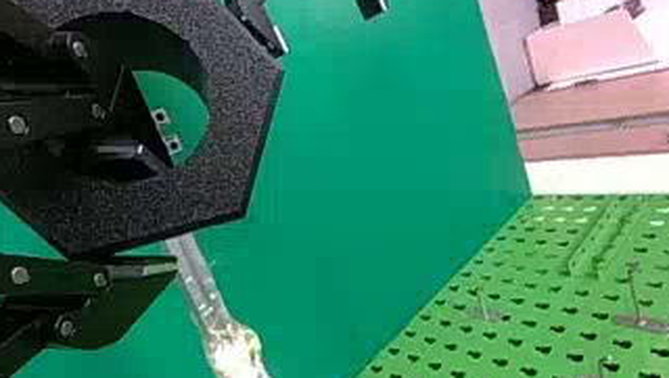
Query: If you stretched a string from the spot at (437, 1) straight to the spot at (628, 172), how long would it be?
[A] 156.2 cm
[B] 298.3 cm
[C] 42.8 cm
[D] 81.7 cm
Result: [D]
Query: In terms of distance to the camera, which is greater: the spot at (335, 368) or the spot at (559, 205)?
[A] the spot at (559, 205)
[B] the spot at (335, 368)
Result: [A]
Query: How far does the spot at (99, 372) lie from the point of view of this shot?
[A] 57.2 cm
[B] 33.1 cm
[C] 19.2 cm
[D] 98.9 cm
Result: [A]
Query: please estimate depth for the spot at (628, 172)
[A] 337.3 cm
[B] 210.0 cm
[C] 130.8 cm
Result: [C]
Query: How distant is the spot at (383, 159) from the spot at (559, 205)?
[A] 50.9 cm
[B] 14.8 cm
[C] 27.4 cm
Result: [A]
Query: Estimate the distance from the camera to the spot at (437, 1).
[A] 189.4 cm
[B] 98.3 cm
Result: [B]
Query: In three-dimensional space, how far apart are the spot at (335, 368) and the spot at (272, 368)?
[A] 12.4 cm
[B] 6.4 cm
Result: [A]
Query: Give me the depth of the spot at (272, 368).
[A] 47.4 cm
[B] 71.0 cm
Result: [B]
